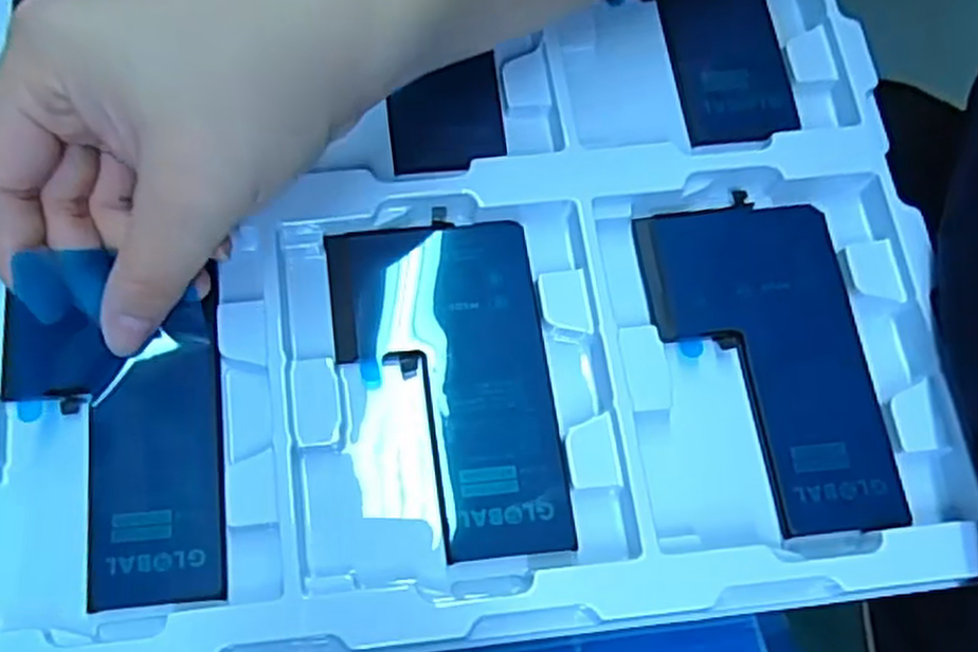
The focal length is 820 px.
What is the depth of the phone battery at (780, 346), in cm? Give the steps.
Edge pixels: (721, 208), (817, 536)
Real size ≈ 10.8 cm
Size in the image = √((817 - 721)² + (536 - 208)²) = 342 px
Depth = focal length · real size / size in the image = 820 · 10.8 / 342 = 25.9 cm
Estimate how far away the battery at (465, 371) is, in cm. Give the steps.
Edge pixels: (425, 227), (472, 564)
Real size ≈ 10.5 cm
Size in the image = √((472 - 425)² + (564 - 227)²) = 340 px
Depth = focal length · real size / size in the image = 820 · 10.5 / 340 = 25.3 cm
